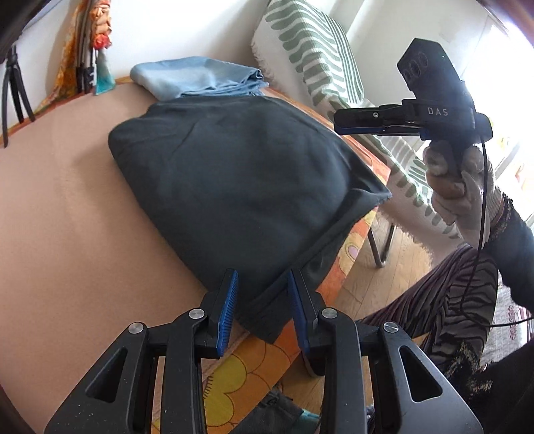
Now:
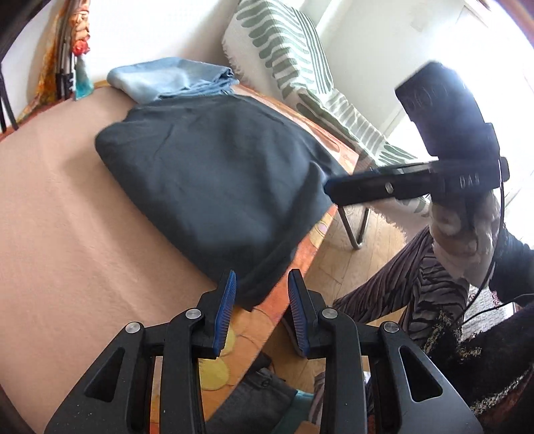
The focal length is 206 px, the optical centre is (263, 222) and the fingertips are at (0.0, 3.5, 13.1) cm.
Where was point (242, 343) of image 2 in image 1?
[252, 380]
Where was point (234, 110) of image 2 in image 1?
[263, 111]
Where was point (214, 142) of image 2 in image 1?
[239, 146]
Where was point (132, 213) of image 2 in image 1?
[140, 221]
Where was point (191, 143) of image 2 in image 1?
[213, 145]
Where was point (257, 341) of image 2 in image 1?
[270, 379]
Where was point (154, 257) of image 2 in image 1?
[160, 274]
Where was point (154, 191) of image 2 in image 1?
[166, 197]
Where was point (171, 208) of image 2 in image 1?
[183, 217]
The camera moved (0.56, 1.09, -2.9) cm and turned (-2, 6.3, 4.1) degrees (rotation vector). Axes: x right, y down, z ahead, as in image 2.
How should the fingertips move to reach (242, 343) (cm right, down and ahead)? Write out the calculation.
In image 1: (252, 380)
Lens distortion: too large to triangulate
Depth by eye ≈ 14.6 cm
Right of the camera ≈ -1.7 cm
Down from the camera ≈ 9.8 cm
Offset = (right, down, depth) − fingertips = (-1.7, 9.8, 14.6) − (0.0, 3.5, 13.1) = (-1.7, 6.3, 1.5) cm
Is that point where the fingertips would close? no
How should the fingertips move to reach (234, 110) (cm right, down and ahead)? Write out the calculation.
In image 1: (263, 111)
Lens distortion: too large to triangulate
Depth by eye ≈ 26.5 cm
Right of the camera ≈ -4.3 cm
Down from the camera ≈ -16.3 cm
Offset = (right, down, depth) − fingertips = (-4.3, -16.3, 26.5) − (0.0, 3.5, 13.1) = (-4.3, -19.8, 13.4) cm
Is that point where the fingertips would close? no
